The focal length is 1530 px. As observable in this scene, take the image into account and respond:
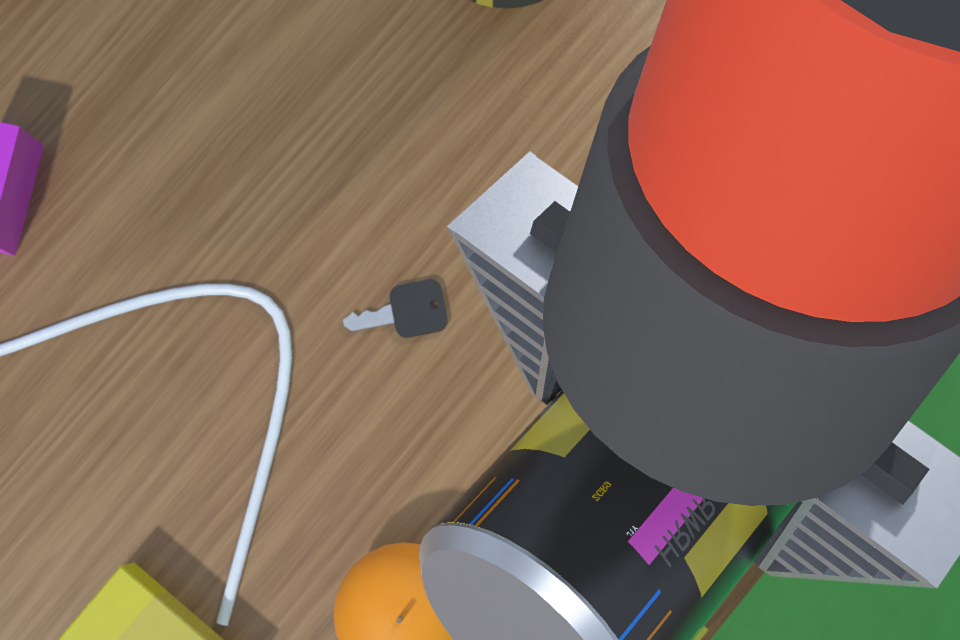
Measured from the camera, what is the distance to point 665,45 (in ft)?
0.86

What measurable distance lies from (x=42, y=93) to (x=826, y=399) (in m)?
0.53

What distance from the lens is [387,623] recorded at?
2.092 ft

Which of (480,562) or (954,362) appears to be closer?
(480,562)

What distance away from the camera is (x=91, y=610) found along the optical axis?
2.186 feet

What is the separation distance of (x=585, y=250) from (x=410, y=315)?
408 mm

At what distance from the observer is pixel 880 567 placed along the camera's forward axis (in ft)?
1.10

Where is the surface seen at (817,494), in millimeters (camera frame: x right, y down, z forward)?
(71, 37, 322)

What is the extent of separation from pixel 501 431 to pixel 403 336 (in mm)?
63

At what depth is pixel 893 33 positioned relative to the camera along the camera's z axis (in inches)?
8.56

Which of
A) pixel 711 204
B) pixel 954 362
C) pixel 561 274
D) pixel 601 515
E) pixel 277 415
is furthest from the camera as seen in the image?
pixel 954 362

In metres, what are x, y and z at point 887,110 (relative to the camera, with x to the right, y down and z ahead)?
(0.061, -0.031, 0.227)

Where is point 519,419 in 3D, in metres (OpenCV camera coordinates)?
(0.018, 0.046, 0.703)

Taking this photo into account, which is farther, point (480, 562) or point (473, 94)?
point (473, 94)

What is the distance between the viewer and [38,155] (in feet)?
2.34

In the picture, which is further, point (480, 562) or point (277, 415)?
point (277, 415)

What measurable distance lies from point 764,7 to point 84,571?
54.2cm

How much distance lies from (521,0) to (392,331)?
165 millimetres

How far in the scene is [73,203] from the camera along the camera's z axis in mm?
714

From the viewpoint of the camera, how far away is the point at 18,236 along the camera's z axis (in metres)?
0.71

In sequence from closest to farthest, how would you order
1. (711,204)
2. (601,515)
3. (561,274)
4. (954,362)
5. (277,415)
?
(711,204)
(561,274)
(601,515)
(277,415)
(954,362)

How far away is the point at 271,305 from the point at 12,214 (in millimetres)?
124

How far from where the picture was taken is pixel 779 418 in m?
0.29
